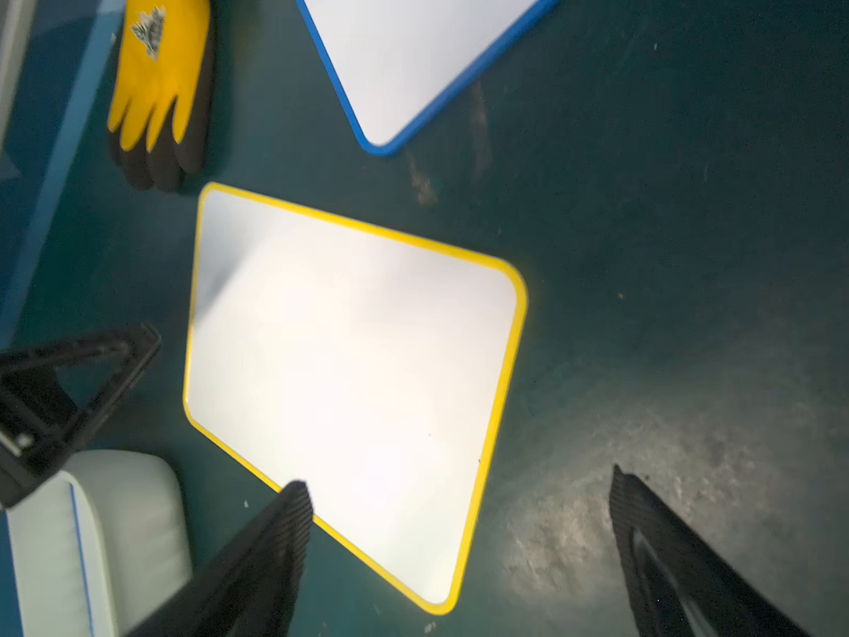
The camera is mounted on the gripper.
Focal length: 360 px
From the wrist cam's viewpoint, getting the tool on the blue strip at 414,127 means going up.
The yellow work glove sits 0.304 m from the camera.
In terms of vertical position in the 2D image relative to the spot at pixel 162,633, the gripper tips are further up.
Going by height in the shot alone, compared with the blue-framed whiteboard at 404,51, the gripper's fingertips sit lower.
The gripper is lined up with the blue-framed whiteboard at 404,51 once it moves 0.031 m left and 0.119 m up.
